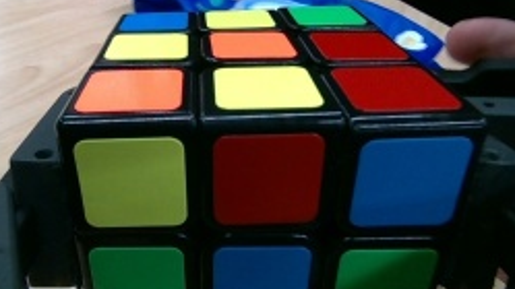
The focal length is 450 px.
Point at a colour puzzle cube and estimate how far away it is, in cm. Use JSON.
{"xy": [271, 145], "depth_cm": 6.2}
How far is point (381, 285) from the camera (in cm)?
7.2
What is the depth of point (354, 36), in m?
0.087
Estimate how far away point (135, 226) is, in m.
0.069
